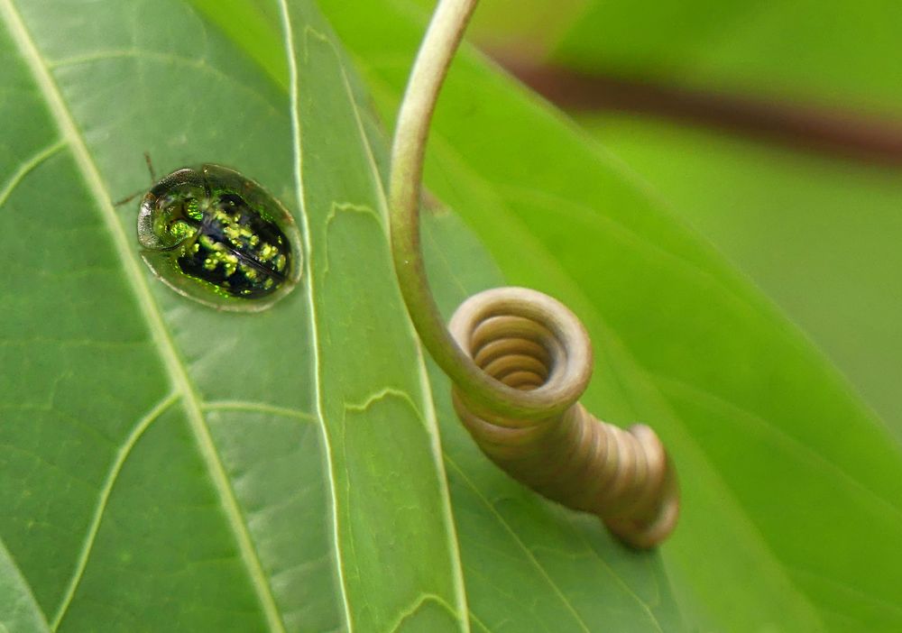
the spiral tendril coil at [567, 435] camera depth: 0.055 m.
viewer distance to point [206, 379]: 0.059 m.
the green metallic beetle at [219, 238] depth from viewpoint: 0.062 m.
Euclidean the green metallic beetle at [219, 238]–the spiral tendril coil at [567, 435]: 0.015 m.
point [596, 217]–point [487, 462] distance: 0.016 m.
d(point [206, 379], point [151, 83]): 0.010 m.
